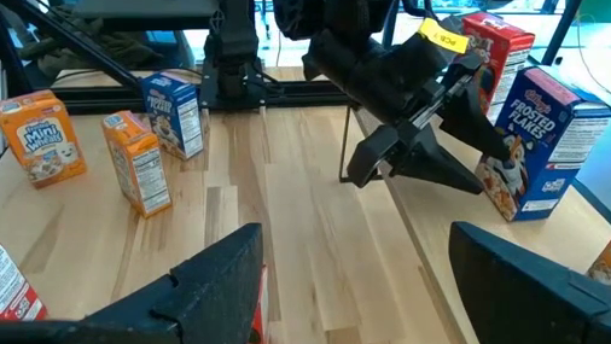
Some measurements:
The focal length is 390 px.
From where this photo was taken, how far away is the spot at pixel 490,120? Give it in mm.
463

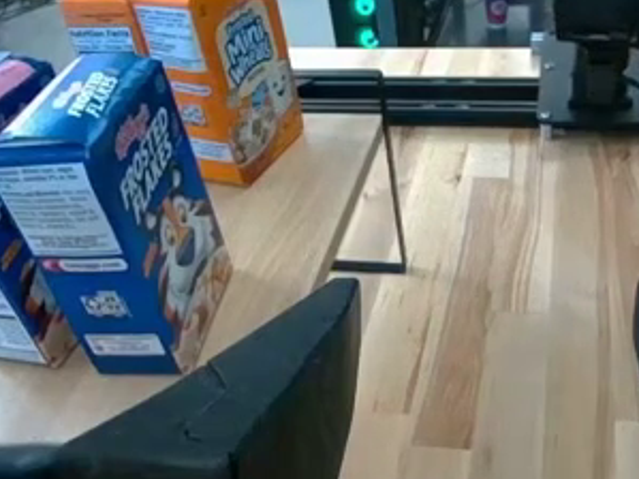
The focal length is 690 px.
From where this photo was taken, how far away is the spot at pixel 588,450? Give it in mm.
414

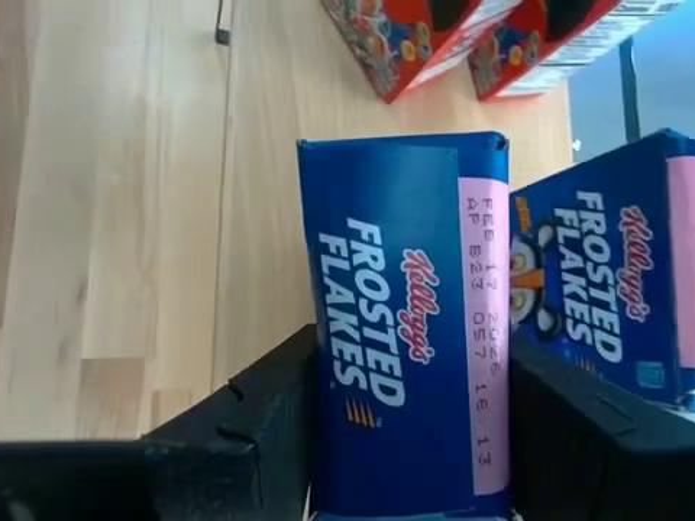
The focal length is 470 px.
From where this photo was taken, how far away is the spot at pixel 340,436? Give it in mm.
81

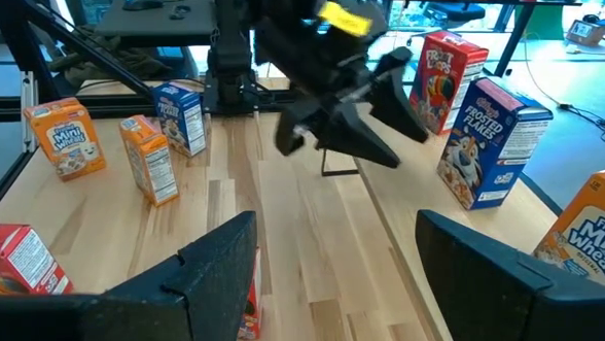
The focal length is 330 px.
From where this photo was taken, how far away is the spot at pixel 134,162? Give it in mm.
517

